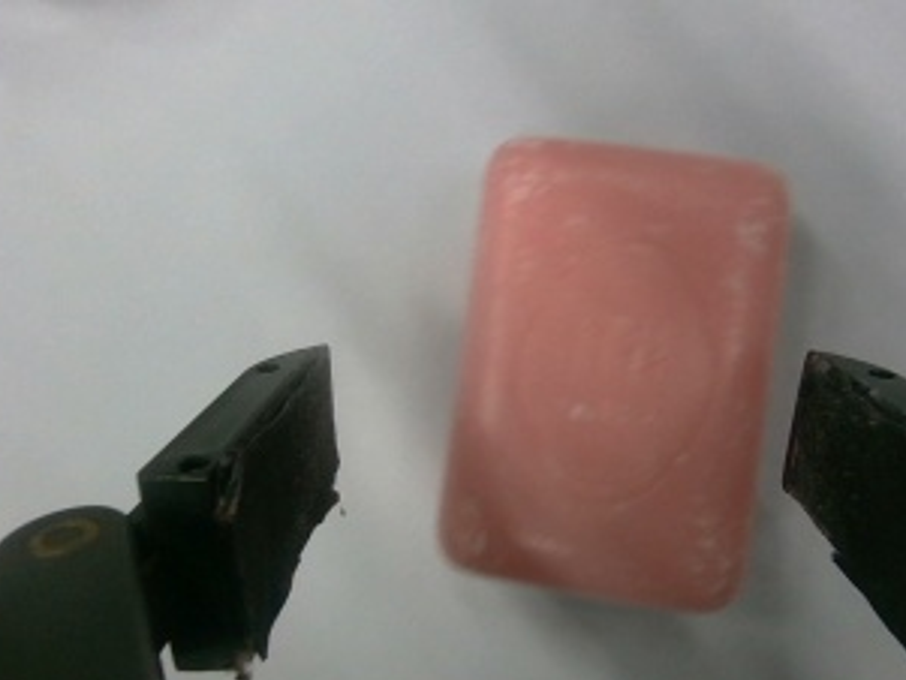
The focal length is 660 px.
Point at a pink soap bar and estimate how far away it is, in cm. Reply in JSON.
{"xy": [630, 269], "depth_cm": 10.6}
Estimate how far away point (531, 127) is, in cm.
13.8
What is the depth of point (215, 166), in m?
0.143
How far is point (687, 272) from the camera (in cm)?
10.6
